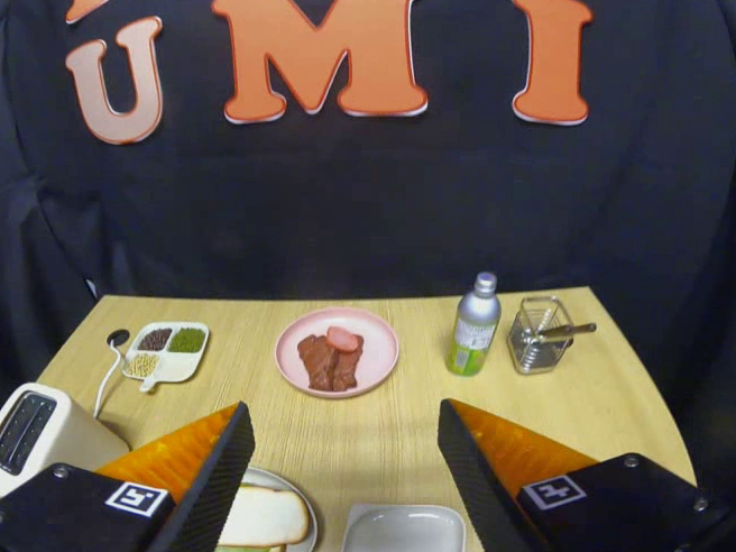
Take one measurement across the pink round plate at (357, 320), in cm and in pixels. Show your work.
Real size ~ 21.4 cm
Edges: (275, 352), (397, 352)
Size in pixels = 397 - 275 = 122 px
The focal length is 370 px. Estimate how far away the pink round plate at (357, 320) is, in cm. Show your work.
Depth = focal length * real size / size in pixels = 370 * 21.4 / 122 = 64.9 cm
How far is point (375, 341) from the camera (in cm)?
65.1
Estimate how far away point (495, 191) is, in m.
0.682
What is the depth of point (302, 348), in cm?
62.7
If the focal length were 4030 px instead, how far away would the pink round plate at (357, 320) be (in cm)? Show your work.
Depth = focal length * real size / size in pixels = 4030 * 21.4 / 122 = 706.9 cm
